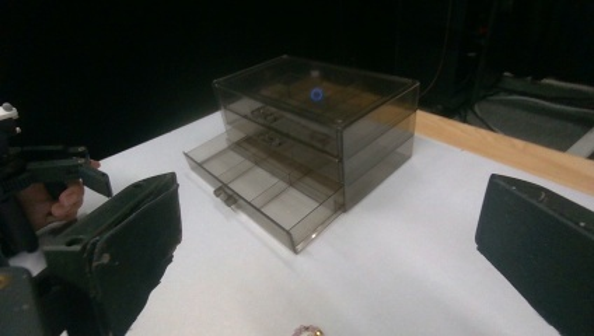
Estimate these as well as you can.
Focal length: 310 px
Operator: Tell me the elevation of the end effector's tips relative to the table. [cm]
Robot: 16.6 cm
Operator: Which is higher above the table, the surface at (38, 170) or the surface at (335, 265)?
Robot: the surface at (38, 170)
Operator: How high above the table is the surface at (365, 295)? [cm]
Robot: 0.0 cm
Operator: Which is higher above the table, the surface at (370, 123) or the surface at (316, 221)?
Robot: the surface at (370, 123)
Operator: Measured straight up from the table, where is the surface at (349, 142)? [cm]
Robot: 8.6 cm
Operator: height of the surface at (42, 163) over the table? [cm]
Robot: 10.2 cm
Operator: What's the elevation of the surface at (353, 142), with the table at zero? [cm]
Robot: 8.2 cm
